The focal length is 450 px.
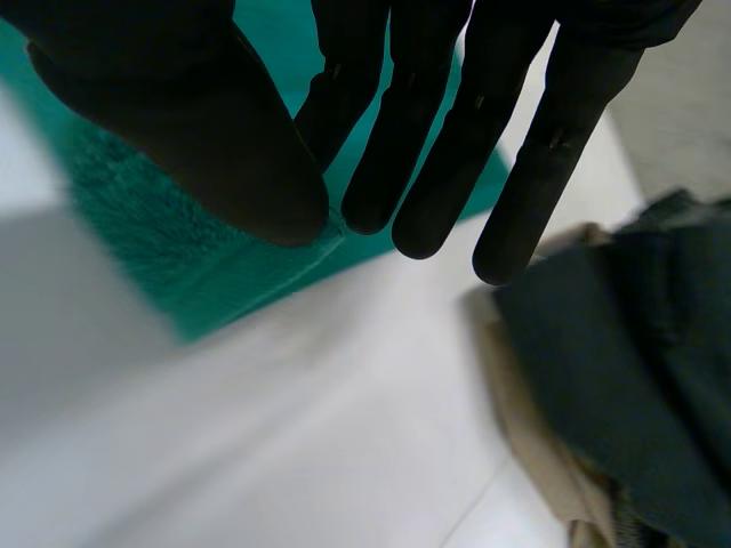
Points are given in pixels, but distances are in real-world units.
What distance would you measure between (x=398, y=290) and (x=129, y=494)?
0.168 meters

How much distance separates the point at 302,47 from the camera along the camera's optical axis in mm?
265

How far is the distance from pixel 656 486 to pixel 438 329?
0.462 feet

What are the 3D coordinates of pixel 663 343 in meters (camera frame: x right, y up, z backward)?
(0.149, -0.036, -0.220)

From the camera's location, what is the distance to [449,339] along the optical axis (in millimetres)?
289

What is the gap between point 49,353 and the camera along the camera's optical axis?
0.158m

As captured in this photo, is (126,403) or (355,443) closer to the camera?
(126,403)

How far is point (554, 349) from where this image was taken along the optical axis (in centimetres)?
24.3

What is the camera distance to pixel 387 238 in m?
0.276

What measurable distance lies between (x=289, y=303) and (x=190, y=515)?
99 mm

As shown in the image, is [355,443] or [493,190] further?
[493,190]

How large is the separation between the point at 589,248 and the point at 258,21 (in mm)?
228

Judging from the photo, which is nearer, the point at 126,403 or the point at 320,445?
the point at 126,403

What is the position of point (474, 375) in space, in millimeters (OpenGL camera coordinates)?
(74, -69, -296)

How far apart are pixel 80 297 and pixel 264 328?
0.076 metres

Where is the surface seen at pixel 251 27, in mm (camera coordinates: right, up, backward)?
(-60, 134, -246)

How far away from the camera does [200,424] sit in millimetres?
184

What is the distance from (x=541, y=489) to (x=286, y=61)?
321 mm

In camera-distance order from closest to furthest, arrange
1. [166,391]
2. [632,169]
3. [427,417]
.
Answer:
1. [166,391]
2. [427,417]
3. [632,169]

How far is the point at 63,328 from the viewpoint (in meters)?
0.163

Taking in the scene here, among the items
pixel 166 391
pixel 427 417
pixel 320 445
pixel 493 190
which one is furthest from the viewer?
pixel 493 190

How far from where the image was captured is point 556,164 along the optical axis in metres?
0.117

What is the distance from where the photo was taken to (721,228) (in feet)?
0.688
